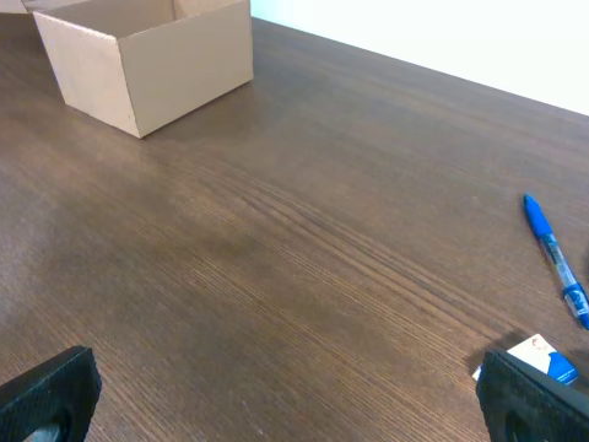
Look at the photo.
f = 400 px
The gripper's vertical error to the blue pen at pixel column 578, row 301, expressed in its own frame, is 9.8 cm down.
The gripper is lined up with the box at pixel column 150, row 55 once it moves 13.9 cm left and 5.6 cm up.
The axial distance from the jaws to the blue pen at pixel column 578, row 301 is 16.1 cm.
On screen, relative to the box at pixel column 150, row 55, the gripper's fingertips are lower.
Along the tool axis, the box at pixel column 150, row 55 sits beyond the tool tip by 34.5 cm.
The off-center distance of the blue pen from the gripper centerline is 20.5 cm right.
